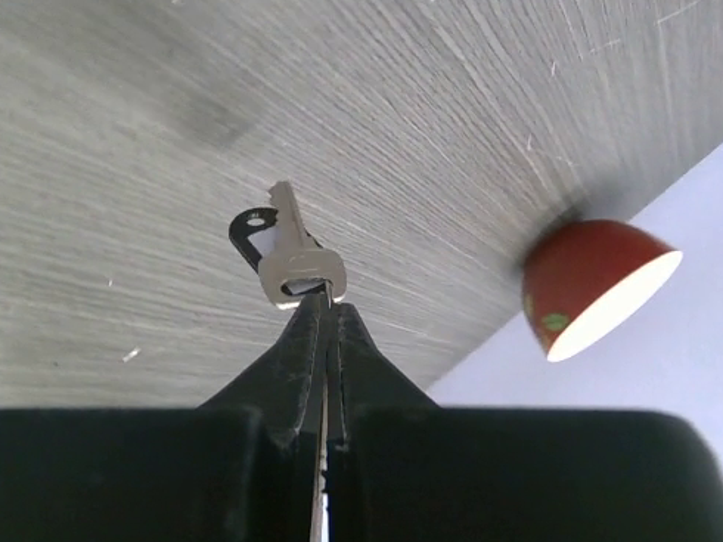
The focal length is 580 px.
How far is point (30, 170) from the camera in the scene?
0.16 m

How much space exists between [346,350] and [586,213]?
379mm

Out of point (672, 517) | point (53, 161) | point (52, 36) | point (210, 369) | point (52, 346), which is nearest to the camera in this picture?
point (672, 517)

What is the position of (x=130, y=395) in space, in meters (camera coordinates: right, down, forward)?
(-0.115, 0.062, 0.286)

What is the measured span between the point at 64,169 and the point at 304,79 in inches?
3.21

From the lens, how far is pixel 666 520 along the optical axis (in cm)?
3.2

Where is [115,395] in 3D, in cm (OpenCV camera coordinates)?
(-12.0, 6.0, 27.9)

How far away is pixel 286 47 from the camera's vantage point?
0.18 metres

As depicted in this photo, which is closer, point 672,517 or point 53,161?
point 672,517

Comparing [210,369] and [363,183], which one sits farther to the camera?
[210,369]

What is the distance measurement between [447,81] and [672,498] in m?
0.22

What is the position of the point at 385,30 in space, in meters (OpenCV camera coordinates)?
(0.008, -0.083, 0.195)

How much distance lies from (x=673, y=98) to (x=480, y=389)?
316mm

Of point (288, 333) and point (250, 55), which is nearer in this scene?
point (288, 333)

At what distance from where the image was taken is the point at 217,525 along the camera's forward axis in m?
0.03

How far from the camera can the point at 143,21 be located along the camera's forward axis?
14.7 centimetres

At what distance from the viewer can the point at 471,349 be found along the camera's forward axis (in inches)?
21.50

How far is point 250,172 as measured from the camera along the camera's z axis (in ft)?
0.69

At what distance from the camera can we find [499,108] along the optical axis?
268 mm

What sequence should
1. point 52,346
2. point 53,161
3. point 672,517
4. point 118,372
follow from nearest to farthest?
1. point 672,517
2. point 53,161
3. point 52,346
4. point 118,372

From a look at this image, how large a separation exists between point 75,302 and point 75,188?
58mm

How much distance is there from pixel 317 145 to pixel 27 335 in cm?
13.2

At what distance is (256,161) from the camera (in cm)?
20.9
